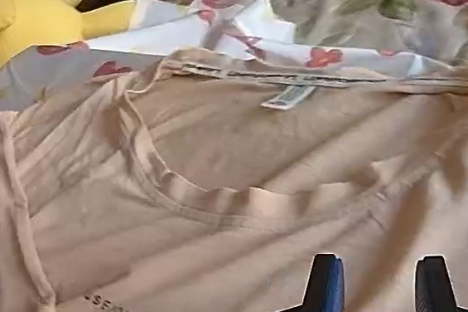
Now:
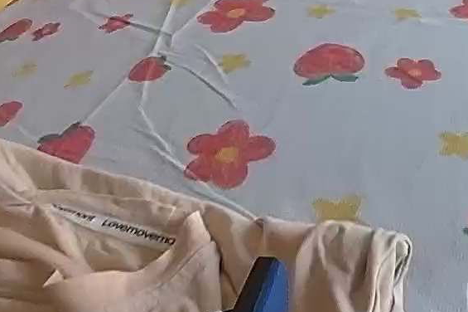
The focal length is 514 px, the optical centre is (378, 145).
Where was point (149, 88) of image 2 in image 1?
out of view
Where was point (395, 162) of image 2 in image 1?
out of view
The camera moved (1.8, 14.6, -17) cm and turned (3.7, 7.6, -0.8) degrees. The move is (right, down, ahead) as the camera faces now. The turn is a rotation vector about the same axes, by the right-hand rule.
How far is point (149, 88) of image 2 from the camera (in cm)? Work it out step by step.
In image 1: out of view, so can't triangulate
Depth by eye ≈ 30.3 cm
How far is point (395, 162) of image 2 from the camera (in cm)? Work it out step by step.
In image 1: out of view, so can't triangulate
Depth by eye ≈ 24.5 cm
